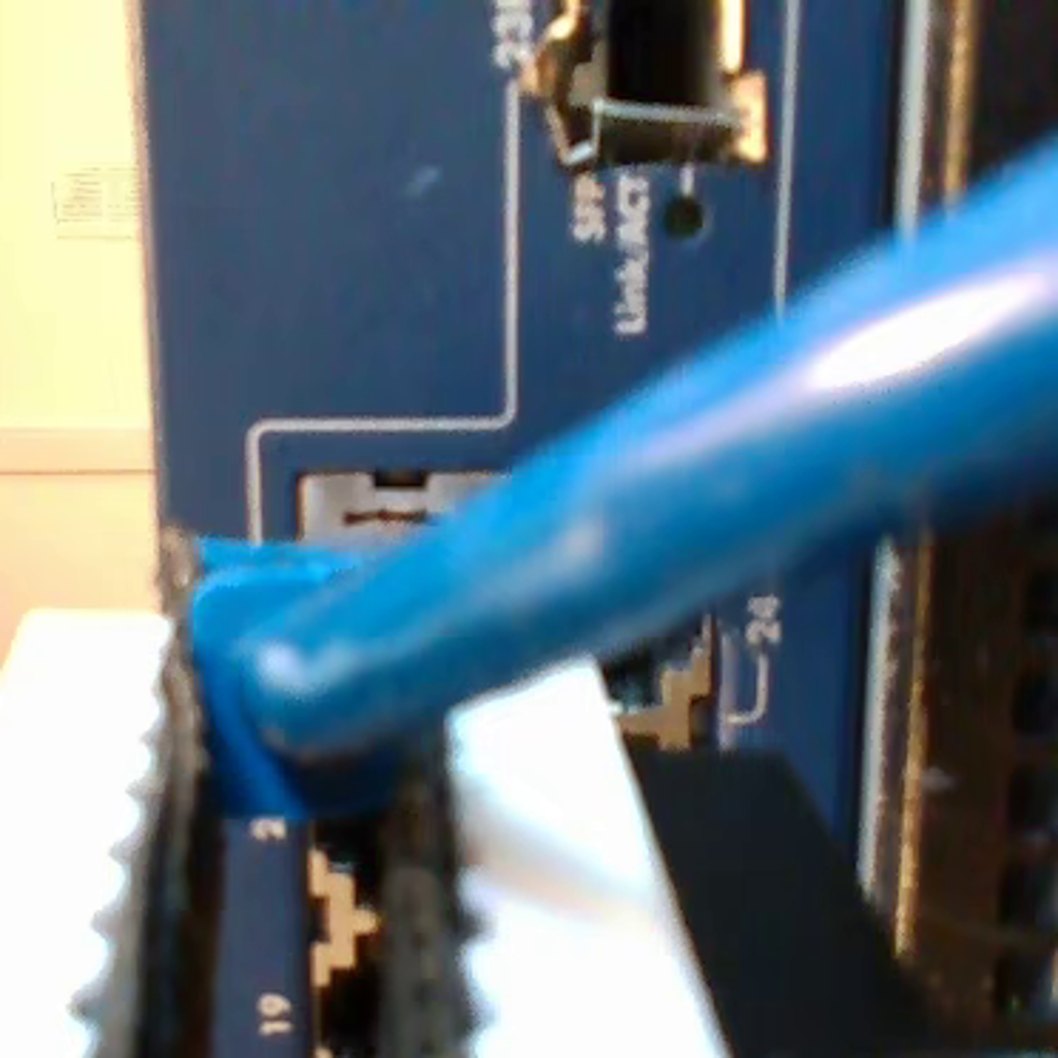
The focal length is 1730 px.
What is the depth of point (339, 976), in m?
0.123
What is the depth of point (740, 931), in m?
0.079
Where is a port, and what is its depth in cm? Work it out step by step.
Position in the image: (644, 83)
Endpoints: (524, 87), (763, 76)
Span in the image = √((763 − 524)² + (87 − 76)²) = 239 px
Physical span ≈ 1.4 cm
Depth = focal length × physical span / span in the image = 1730 × 1.4 / 239 = 10.1 cm
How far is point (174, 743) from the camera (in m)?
0.095
